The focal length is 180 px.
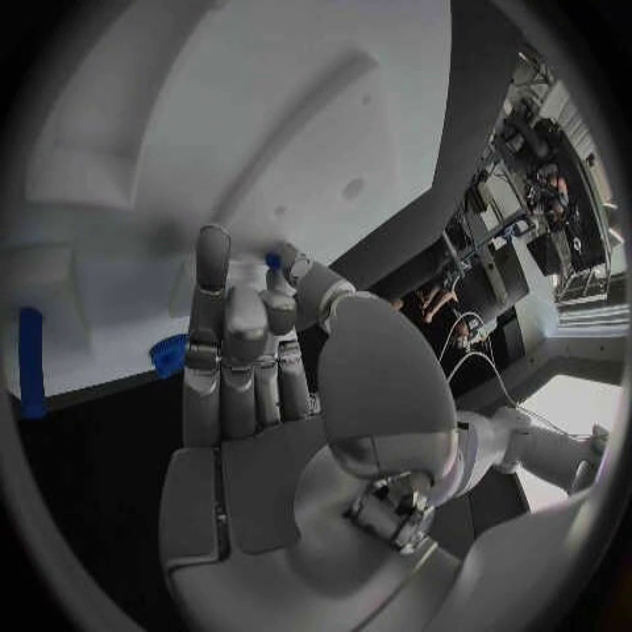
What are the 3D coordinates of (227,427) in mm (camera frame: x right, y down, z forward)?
(-45, 49, 83)

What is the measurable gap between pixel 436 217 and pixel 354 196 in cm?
28.1

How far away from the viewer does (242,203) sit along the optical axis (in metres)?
0.076

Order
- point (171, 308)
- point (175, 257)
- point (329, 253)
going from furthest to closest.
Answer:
point (329, 253) → point (171, 308) → point (175, 257)

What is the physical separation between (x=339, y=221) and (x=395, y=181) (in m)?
0.055

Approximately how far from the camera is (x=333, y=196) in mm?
105

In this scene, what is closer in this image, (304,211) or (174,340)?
(304,211)

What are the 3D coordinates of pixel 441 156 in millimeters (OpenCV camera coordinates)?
(125, -122, 114)

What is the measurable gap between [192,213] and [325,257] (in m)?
0.147

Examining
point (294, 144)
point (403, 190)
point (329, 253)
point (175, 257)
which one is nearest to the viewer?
point (294, 144)

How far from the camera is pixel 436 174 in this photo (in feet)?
0.460

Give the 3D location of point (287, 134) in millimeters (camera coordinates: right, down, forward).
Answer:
(-9, -60, 58)

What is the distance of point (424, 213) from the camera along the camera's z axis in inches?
9.20

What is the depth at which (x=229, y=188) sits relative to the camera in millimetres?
72

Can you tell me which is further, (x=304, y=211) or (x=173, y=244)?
(x=304, y=211)

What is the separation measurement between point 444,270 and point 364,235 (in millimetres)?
1388

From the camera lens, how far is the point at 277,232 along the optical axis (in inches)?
4.38

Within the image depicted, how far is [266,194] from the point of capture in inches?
3.10

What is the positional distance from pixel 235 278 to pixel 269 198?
0.067m

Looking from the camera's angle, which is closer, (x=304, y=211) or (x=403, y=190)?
(x=304, y=211)

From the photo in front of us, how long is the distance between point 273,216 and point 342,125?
0.055 metres

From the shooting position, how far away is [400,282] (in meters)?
1.392

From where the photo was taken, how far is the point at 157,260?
0.079 meters
